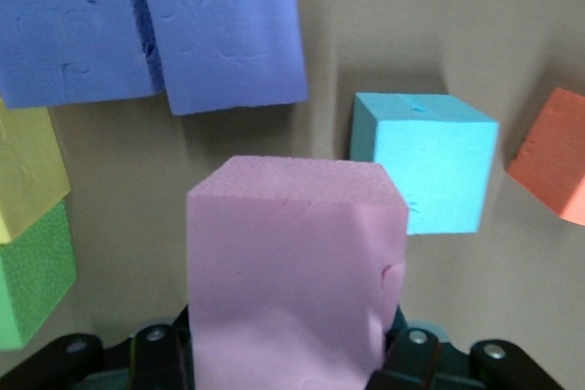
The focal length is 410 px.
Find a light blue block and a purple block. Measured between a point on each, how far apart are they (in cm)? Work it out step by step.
Light blue block: pixel (431, 141), depth ≈ 19.1 cm
Purple block: pixel (226, 21), depth ≈ 16.2 cm
Difference across the image ≈ 10.1 cm
Depth difference = 19.1 - 16.2 = 2.9 cm
Distance = √(difference across the image² + depth difference²) = √(10.1² + 2.9²) = 10.5 cm
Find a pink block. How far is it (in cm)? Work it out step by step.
Pixel: (295, 241)
Opposite edges: (188, 276), (401, 283)
Size in pixels = √((401 - 188)² + (283 - 276)²) = 213 px
Physical size ≈ 6.0 cm
Depth = focal length · physical size / size in pixels = 410 · 6.0 / 213 = 11.5 cm
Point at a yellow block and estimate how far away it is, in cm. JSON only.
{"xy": [24, 172], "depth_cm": 20.1}
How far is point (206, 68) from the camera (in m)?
0.168
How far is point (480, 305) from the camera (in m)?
0.310
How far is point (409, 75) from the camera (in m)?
0.239
